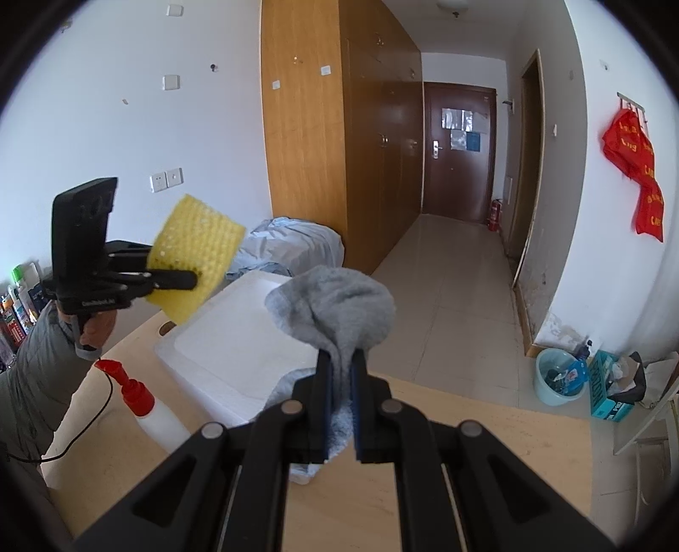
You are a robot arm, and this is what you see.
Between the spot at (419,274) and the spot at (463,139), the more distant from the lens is the spot at (463,139).
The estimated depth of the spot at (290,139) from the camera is 1.41 metres.
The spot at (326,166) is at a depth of 1.41 metres.
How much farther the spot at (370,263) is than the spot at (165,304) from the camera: 1.89 metres.
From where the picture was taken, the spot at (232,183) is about 1.37 metres away.
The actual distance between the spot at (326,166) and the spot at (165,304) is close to 1.41 metres.
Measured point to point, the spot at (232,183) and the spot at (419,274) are 1.62 metres apart.
